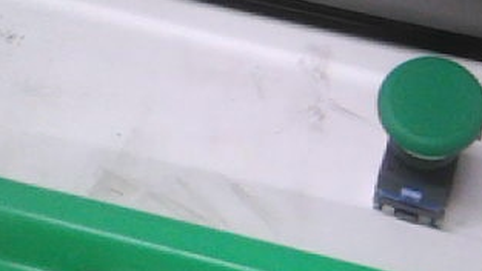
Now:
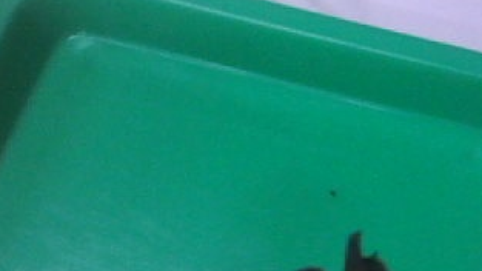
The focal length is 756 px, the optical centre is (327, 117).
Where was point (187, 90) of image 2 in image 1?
out of view
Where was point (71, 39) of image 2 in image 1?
out of view
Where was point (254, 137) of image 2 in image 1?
out of view
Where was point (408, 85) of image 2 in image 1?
out of view
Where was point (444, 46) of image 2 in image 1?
out of view
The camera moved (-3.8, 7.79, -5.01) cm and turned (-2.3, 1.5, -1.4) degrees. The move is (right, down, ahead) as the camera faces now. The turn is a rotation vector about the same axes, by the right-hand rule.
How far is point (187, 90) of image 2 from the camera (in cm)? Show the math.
In image 1: out of view, so can't triangulate
Depth by eye ≈ 34.7 cm
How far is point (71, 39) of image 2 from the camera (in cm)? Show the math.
In image 1: out of view, so can't triangulate
Depth by eye ≈ 35.3 cm
